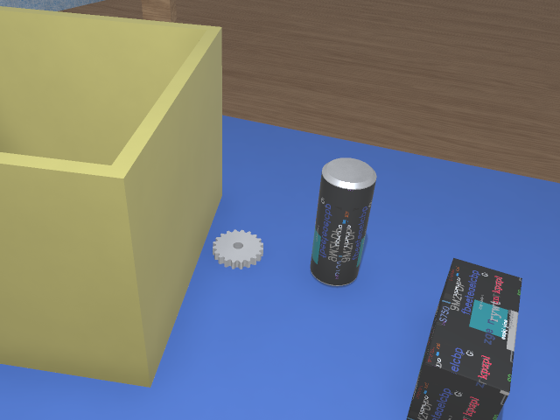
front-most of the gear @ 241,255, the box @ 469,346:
box
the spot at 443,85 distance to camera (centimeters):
267.3
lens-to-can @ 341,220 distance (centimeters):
54.9
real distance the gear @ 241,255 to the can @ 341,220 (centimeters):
13.3
